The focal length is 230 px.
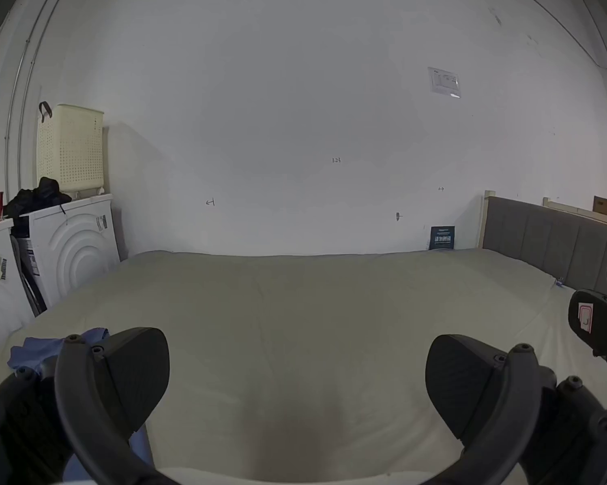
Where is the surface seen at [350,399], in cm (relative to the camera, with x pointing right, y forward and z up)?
(8.6, 35.2, -28.6)

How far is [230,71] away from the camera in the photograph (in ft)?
2.988

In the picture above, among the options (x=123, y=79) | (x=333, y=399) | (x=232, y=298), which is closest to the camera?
(x=333, y=399)

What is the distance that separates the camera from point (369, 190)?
110.0 centimetres

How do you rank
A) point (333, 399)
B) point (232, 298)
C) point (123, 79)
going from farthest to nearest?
point (123, 79) > point (232, 298) > point (333, 399)

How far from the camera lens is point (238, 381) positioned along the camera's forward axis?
1.275 ft

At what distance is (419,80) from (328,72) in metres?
0.510

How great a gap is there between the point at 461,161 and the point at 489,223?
15.37 inches

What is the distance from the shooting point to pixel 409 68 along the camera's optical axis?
3.008 feet

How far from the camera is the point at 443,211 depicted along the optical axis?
3.736 ft

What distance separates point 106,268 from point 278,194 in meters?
1.010

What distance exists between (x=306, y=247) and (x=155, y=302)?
2.445ft

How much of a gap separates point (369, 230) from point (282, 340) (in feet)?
2.623

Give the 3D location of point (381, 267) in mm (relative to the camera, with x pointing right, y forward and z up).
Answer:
(334, 946, -108)

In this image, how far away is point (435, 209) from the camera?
1.135 m

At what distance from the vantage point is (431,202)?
1124mm

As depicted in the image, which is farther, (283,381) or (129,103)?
(129,103)

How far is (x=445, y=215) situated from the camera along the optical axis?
45.09 inches

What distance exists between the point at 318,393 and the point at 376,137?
108.7cm

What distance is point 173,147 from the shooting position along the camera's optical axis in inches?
39.78

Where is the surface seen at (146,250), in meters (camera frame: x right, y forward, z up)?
(-0.929, 1.158, -0.060)

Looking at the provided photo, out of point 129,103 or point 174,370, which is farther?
point 129,103
